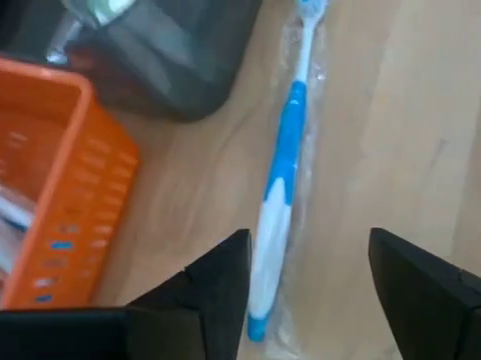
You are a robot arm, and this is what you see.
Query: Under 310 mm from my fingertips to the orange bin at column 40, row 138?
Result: Yep.
